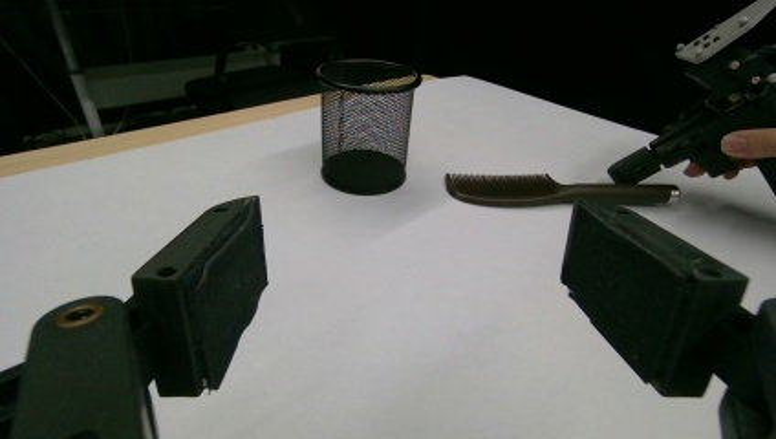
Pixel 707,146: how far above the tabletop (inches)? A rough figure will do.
Around 3 in.
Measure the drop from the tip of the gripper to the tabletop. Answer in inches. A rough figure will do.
Around 5 in.
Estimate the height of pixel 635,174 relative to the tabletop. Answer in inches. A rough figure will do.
Around 1 in.
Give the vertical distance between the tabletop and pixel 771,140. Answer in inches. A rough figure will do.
Around 4 in.
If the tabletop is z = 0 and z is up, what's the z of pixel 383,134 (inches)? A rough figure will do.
Around 2 in.
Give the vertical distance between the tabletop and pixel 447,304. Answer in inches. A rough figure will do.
Around 0 in.
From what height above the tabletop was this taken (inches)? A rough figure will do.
Around 7 in.
